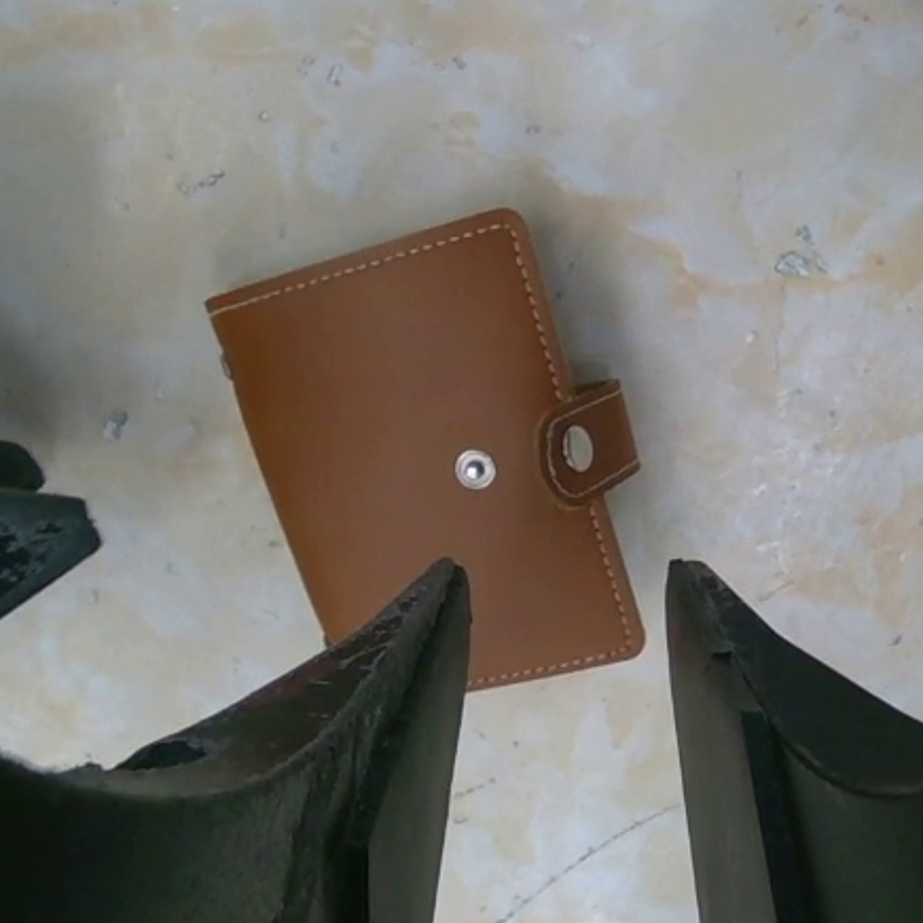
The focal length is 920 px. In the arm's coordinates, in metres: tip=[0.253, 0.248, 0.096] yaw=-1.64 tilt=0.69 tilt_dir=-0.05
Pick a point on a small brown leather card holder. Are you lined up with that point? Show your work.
Small brown leather card holder: at (435, 447)
Spot straight below the gripper: (579, 503)
Offset right in the image ≈ -0.033 m
Offset up in the image ≈ 0.010 m
Image right, in the arm's axes = (cos(yaw), sin(yaw)) = (cos(-1.64), sin(-1.64)) = (-0.069, -0.998)
Image up, in the arm's axes = (-sin(yaw), cos(yaw)) = (0.998, -0.069)
Move = offset right × image right + offset up × image up = -0.033 × (-0.069, -0.998) + 0.010 × (0.998, -0.069) = (0.012, 0.032) m
Goal = tip + move = (0.253, 0.248) + (0.012, 0.032) = (0.265, 0.280) m
Distance to move = √(0.012² + 0.032²) = 0.034 m
Lined up (within 0.02 m)? 0.034 ≥ 0.02, so no
